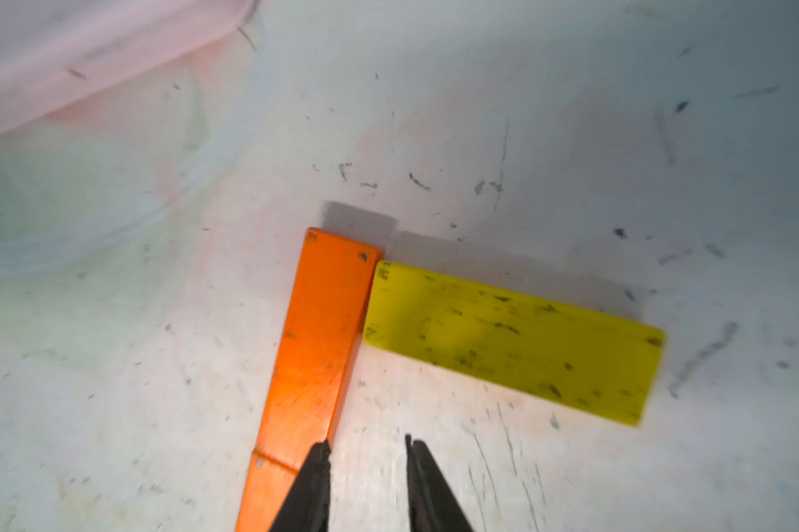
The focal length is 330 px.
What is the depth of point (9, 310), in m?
0.20
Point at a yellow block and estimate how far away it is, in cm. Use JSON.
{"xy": [578, 356], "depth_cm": 10.4}
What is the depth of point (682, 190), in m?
0.11
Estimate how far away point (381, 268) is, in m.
0.12
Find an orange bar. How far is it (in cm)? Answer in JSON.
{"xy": [337, 262], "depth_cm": 12.4}
